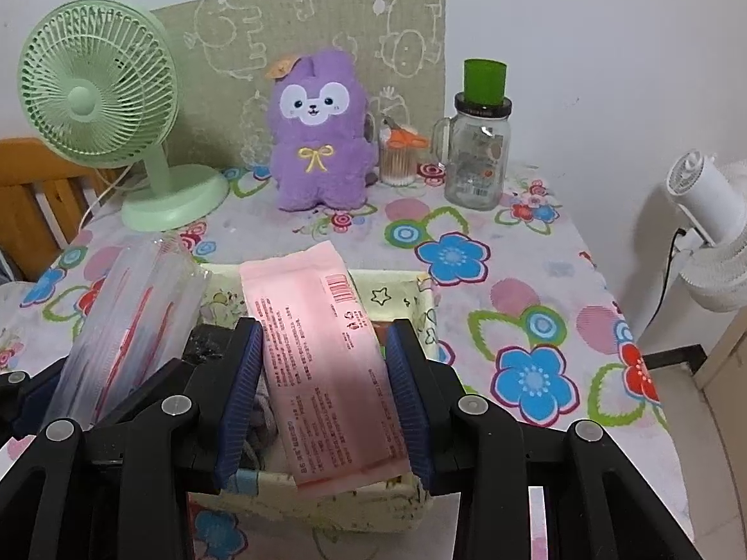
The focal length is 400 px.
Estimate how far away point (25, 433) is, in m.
0.087
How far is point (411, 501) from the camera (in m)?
0.143
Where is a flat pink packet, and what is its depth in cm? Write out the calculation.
Pixel: (321, 356)
Endpoints: (268, 383), (381, 354)
Size in pixels = sqrt((381 - 268)^2 + (383 - 354)^2) = 117 px
Real size: about 3.6 cm
Distance from the camera = focal length * real size / size in pixels = 400 * 3.6 / 117 = 12.3 cm
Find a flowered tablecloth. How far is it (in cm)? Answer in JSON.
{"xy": [520, 305], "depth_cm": 34.9}
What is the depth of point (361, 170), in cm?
50.0
